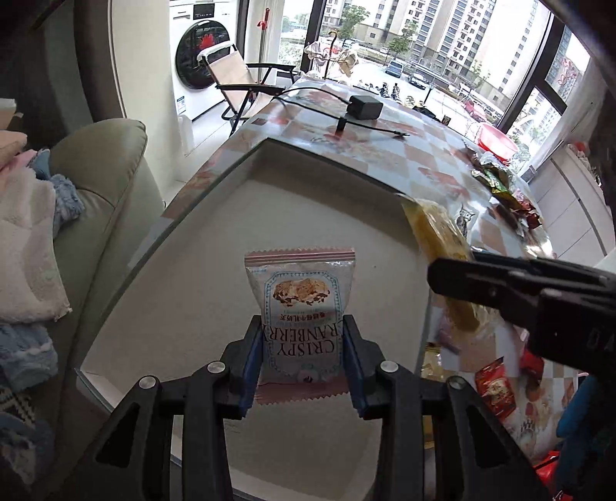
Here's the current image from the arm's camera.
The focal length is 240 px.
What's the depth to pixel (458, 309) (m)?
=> 0.116
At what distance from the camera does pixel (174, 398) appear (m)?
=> 0.062
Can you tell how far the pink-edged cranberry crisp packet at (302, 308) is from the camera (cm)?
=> 10.7
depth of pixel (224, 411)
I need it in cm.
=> 6.2
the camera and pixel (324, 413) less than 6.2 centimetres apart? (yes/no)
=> no
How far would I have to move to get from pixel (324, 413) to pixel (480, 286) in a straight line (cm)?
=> 12.7
